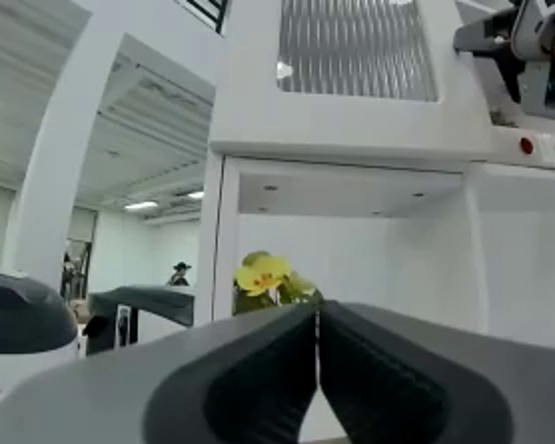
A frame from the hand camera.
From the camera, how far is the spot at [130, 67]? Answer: ~5.9 ft
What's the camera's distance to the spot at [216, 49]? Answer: ~6.3 ft
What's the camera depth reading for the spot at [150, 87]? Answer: ~7.5 ft
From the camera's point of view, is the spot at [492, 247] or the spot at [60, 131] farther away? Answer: the spot at [60, 131]
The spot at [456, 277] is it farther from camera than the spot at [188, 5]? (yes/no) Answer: no
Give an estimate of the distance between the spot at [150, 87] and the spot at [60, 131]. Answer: ~4.3 ft
